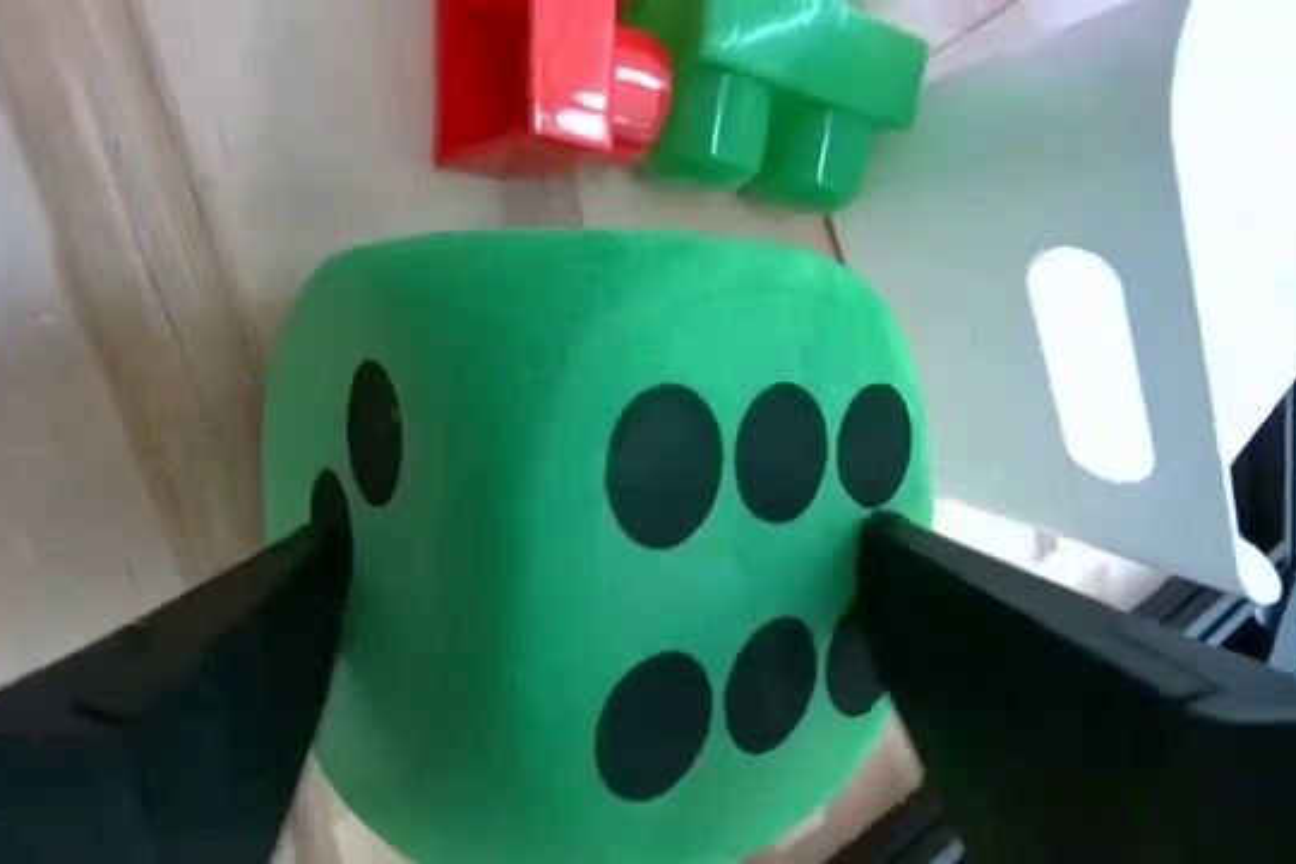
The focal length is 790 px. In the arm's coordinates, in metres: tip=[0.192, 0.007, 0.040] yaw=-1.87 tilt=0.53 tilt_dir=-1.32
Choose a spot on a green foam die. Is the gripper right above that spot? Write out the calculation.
Green foam die: pixel (594, 457)
Where the gripper would land: (617, 561)
Offset right in the picture ≈ -0.018 m
Offset up in the picture ≈ 0.018 m
Picture right, in the arm's axes = (cos(yaw), sin(yaw)) = (cos(-1.87), sin(-1.87)) = (-0.295, -0.956)
Picture up, in the arm's axes = (-sin(yaw), cos(yaw)) = (0.956, -0.295)
Move = offset right × picture right + offset up × picture up = -0.018 × (-0.295, -0.956) + 0.018 × (0.956, -0.295) = (0.023, 0.012) m
New position = tip + move = (0.192, 0.007) + (0.023, 0.012) = (0.215, 0.019) m
Length of the move = √(0.023² + 0.012²) = 0.026 m
Lined up (within 0.02 m)? 0.026 ≥ 0.02, so no
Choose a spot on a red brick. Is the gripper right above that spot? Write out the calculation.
Red brick: pixel (546, 85)
Where the gripper would land: (617, 561)
Offset right in the picture ≈ 0.002 m
Offset up in the picture ≈ 0.073 m
Picture right, in the arm's axes = (cos(yaw), sin(yaw)) = (cos(-1.87), sin(-1.87)) = (-0.295, -0.956)
Picture up, in the arm's axes = (-sin(yaw), cos(yaw)) = (0.956, -0.295)
Move = offset right × picture right + offset up × picture up = 0.002 × (-0.295, -0.956) + 0.073 × (0.956, -0.295) = (0.069, -0.023) m
New position = tip + move = (0.192, 0.007) + (0.069, -0.023) = (0.261, -0.016) m
Length of the move = √(0.069² + (-0.023)²) = 0.073 m
Lined up (within 0.02 m)? 0.073 ≥ 0.02, so no
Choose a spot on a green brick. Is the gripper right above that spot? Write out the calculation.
Green brick: pixel (786, 85)
Where the gripper would land: (617, 561)
Offset right in the picture ≈ 0.057 m
Offset up in the picture ≈ 0.083 m
Picture right, in the arm's axes = (cos(yaw), sin(yaw)) = (cos(-1.87), sin(-1.87)) = (-0.295, -0.956)
Picture up, in the arm's axes = (-sin(yaw), cos(yaw)) = (0.956, -0.295)
Move = offset right × picture right + offset up × picture up = 0.057 × (-0.295, -0.956) + 0.083 × (0.956, -0.295) = (0.063, -0.079) m
New position = tip + move = (0.192, 0.007) + (0.063, -0.079) = (0.255, -0.072) m
Length of the move = √(0.063² + (-0.079)²) = 0.101 m
Lined up (within 0.02 m)? 0.101 ≥ 0.02, so no
